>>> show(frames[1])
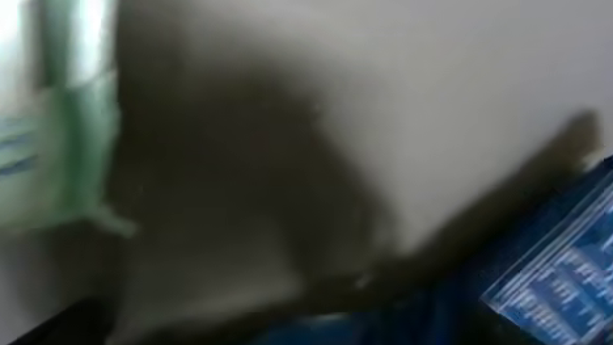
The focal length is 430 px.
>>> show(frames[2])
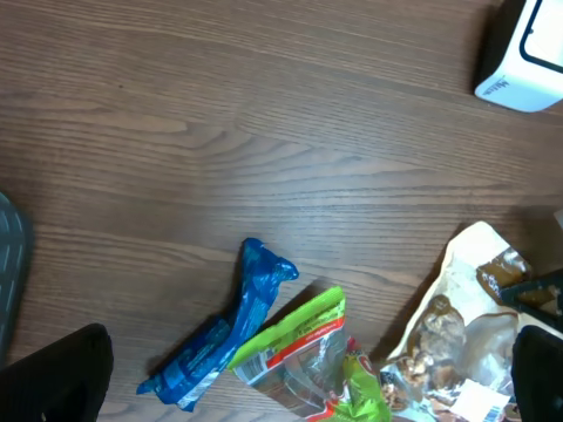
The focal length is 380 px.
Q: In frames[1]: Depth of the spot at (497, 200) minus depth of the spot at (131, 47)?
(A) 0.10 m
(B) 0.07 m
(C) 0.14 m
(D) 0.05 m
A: (D)
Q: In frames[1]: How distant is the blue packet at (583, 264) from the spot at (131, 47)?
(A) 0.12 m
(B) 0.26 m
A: (A)
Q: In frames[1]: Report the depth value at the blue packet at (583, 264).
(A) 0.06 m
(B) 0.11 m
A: (B)
